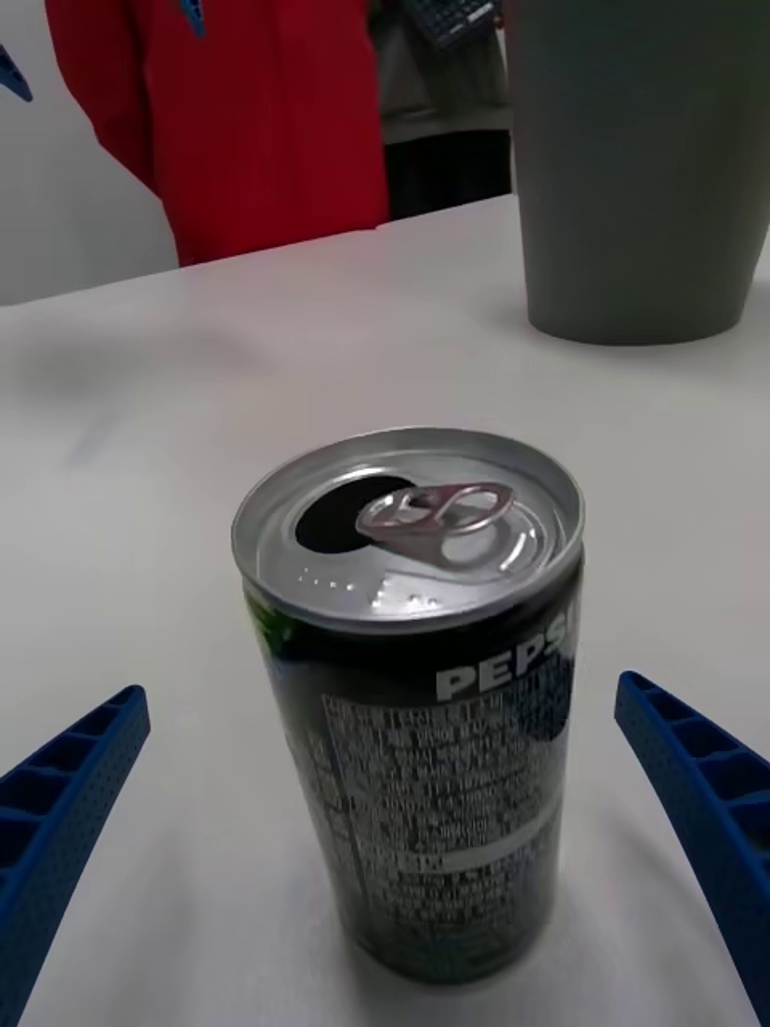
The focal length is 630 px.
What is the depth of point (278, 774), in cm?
17.4
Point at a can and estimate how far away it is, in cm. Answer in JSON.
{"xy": [417, 639], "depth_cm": 7.6}
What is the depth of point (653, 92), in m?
0.341
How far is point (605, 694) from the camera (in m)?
0.188
